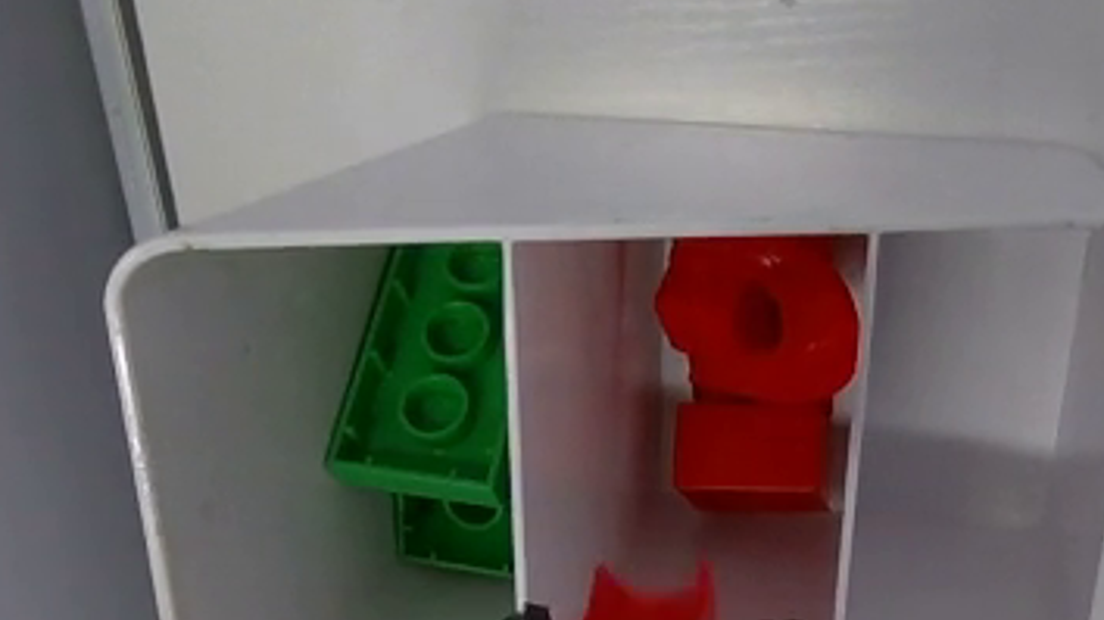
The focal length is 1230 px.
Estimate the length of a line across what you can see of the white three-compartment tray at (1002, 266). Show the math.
True size: about 16.7 cm
Opposite edges: (147, 538), (1097, 590)
Size in the image = sqrt((1097 - 147)^2 + (590 - 538)^2) = 951 px
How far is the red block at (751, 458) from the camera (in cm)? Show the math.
True size: about 2.3 cm
Opposite edges: (751, 403), (751, 509)
Size in the image = 509 - 403 = 106 px
Distance = focal length * true size / size in the image = 1230 * 2.3 / 106 = 26.7 cm
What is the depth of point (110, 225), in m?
0.33
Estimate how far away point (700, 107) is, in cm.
26.9
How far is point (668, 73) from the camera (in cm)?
26.7
